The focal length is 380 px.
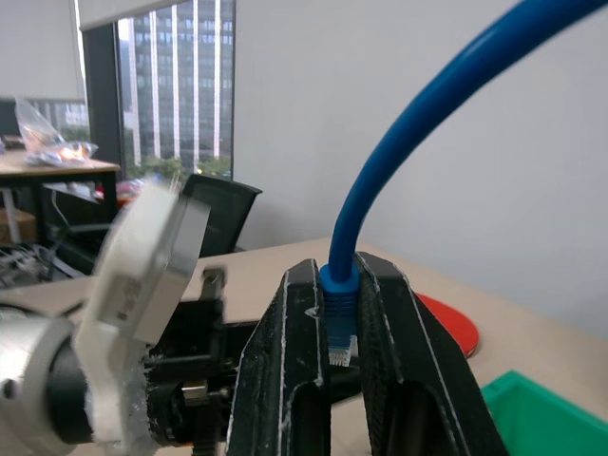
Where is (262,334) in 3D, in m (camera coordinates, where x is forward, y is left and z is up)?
(0.070, 0.007, -0.020)

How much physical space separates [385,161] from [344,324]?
4.3cm

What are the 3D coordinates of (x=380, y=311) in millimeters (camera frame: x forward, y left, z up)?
(69, -15, -15)

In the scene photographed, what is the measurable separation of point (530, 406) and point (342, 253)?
299 millimetres

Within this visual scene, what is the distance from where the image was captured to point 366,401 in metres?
0.072

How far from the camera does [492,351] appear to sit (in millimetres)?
477

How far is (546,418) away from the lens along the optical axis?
28.4 cm

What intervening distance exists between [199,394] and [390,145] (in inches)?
5.30

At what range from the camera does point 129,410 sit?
14.1 centimetres

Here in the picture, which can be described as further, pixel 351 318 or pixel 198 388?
pixel 198 388

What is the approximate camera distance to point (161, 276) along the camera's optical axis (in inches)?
4.75

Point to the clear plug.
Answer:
(342,347)

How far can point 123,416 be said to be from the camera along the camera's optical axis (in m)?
0.139

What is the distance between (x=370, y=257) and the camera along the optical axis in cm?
8.8

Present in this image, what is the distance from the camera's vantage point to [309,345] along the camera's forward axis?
0.205 feet

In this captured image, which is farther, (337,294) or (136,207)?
(136,207)

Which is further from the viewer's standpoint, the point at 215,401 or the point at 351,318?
the point at 215,401

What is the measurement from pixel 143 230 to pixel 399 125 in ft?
0.292
